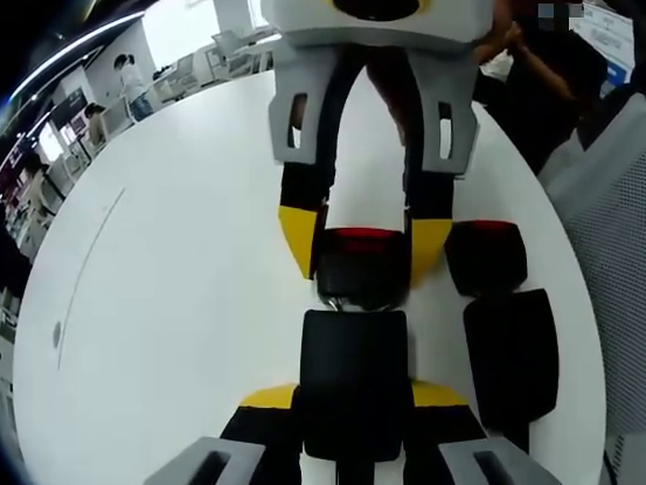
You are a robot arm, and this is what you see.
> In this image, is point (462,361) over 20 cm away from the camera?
Nope
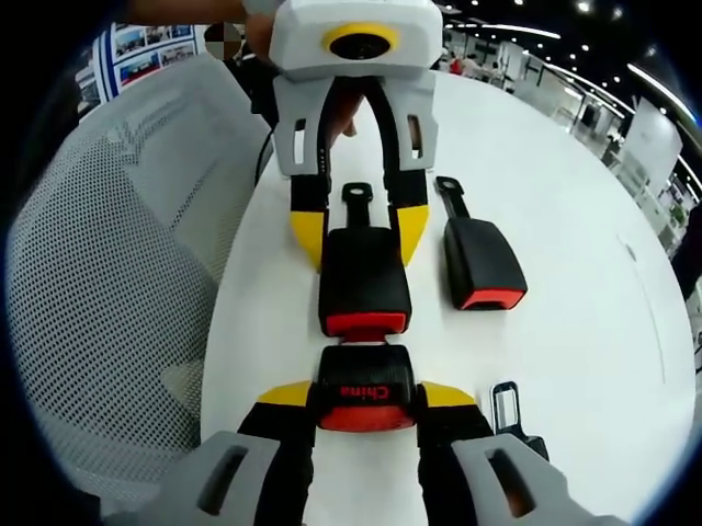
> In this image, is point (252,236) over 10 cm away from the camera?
Yep
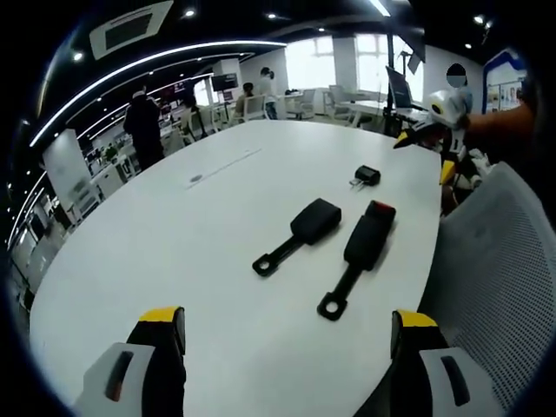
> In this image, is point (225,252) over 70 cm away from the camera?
Nope
